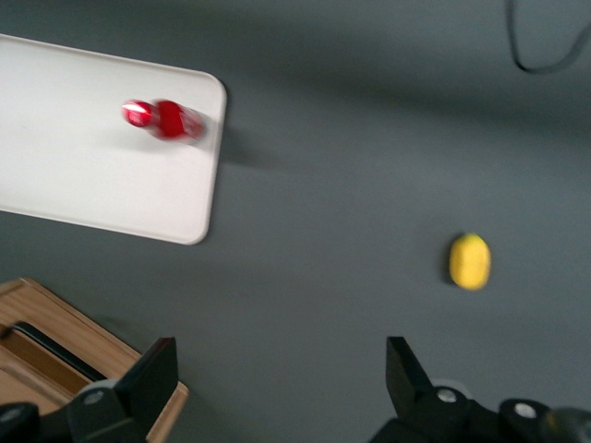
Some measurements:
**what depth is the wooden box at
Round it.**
45 cm.

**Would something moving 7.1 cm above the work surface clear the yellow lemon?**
Yes.

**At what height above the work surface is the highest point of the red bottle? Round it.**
16 cm.

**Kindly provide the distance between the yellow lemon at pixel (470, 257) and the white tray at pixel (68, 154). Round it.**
64 cm.

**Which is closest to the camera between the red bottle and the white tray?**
The red bottle.

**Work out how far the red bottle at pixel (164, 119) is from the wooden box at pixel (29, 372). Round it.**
37 cm.

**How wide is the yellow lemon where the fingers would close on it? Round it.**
6 cm.

